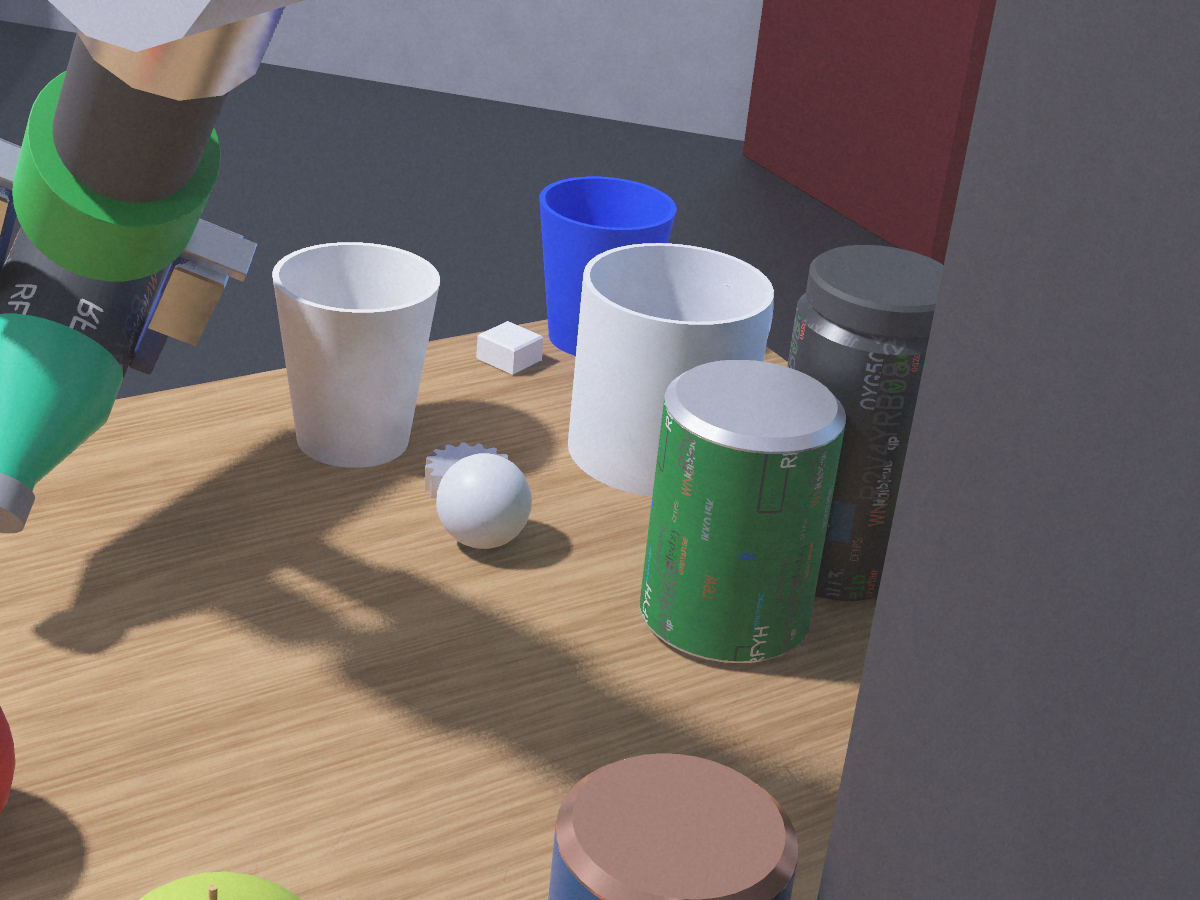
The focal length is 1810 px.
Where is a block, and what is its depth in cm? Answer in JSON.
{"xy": [509, 348], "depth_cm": 96.1}
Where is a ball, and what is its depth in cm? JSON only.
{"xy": [484, 501], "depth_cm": 79.3}
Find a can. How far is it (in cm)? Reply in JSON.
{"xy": [740, 510], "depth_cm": 71.7}
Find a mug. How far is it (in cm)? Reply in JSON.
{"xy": [654, 348], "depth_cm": 83.4}
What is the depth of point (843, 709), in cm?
74.0
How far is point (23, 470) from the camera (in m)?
0.71
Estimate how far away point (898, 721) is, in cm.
39.5
